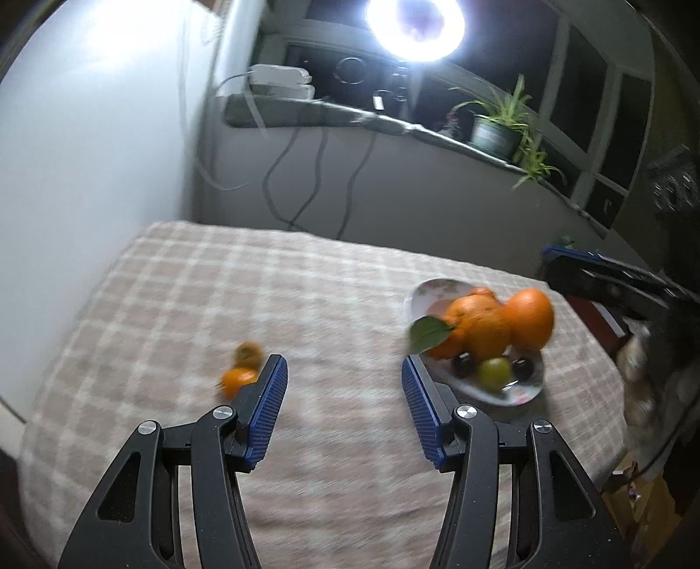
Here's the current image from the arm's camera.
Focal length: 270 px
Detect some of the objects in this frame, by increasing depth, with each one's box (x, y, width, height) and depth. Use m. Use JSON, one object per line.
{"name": "orange fruit", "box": [220, 367, 38, 33], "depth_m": 0.173}
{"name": "green fruit", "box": [477, 357, 34, 34], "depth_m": 0.200}
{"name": "orange fruit", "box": [426, 316, 38, 43], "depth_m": 0.203}
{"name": "green leaf", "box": [409, 316, 45, 38], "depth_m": 0.205}
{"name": "orange fruit", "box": [444, 294, 66, 67], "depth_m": 0.218}
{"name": "orange fruit", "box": [503, 288, 52, 63], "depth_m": 0.228}
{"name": "white plate", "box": [404, 278, 140, 129], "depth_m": 0.299}
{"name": "potted green plant", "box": [513, 129, 54, 60], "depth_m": 0.494}
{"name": "potted green plant", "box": [451, 74, 80, 87], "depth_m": 0.582}
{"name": "green leaf", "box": [488, 84, 21, 33], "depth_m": 0.593}

